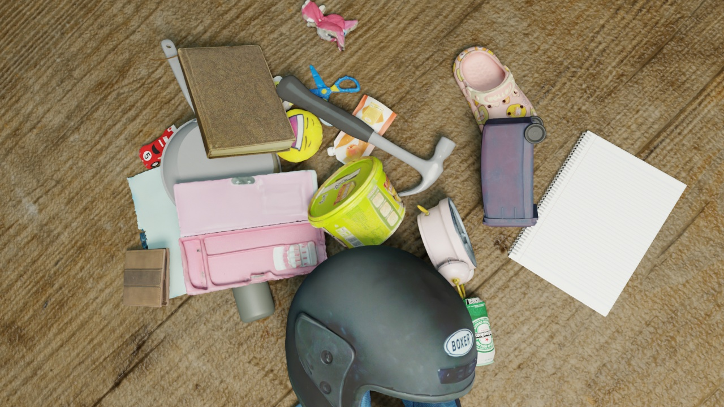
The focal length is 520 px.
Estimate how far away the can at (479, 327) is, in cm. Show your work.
Edge pixels: (475, 297), (487, 365)
Real size ≈ 10.8 cm
Apparent size = √((487 − 475)² + (365 − 297)²) = 69 px
Depth = focal length × real size / apparent size = 520 × 10.8 / 69 = 81.4 cm
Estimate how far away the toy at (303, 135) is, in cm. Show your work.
Edge pixels: (307, 111), (294, 162)
Real size ≈ 9.3 cm
Apparent size = √((307 − 294)² + (162 − 111)²) = 53 px
Depth = focal length × real size / apparent size = 520 × 9.3 / 53 = 91.2 cm
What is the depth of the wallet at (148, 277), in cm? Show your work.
Edge pixels: (145, 249), (145, 306)
Real size ≈ 9.8 cm
Apparent size = 306 − 249 = 57 px
Depth = focal length × real size / apparent size = 520 × 9.8 / 57 = 89.4 cm
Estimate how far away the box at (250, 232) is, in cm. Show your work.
Edge pixels: (180, 250), (323, 231)
Real size ≈ 23.2 cm
Apparent size = √((323 − 180)² + (250 − 231)²) = 144 px
Depth = focal length × real size / apparent size = 520 × 23.2 / 144 = 83.8 cm
